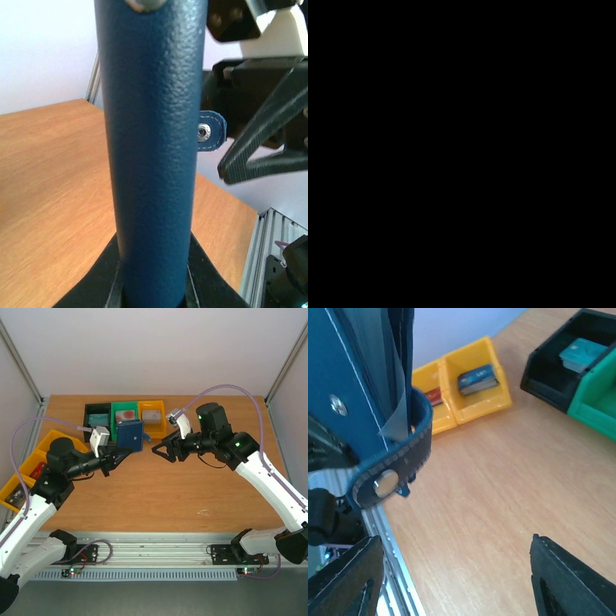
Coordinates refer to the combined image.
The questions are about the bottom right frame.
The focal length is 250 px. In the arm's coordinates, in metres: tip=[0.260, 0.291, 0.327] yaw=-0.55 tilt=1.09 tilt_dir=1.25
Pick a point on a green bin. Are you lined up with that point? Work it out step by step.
Green bin: pixel (601, 414)
Where the gripper would land if it went straight down: (547, 606)
Error right in the image ≈ 0.134 m
Error up in the image ≈ 0.254 m
Image right, in the arm's axes = (cos(yaw), sin(yaw)) = (cos(-0.55), sin(-0.55)) = (0.853, -0.523)
Image up, in the arm's axes = (-sin(yaw), cos(yaw)) = (0.523, 0.853)
Move = error right × image right + error up × image up = 0.134 × (0.853, -0.523) + 0.254 × (0.523, 0.853) = (0.247, 0.147) m
New position = tip + move = (0.260, 0.291) + (0.247, 0.147) = (0.507, 0.438) m
Length of the move = √(0.247² + 0.147²) = 0.287 m
Lined up (within 0.02 m)? 0.287 ≥ 0.02, so no
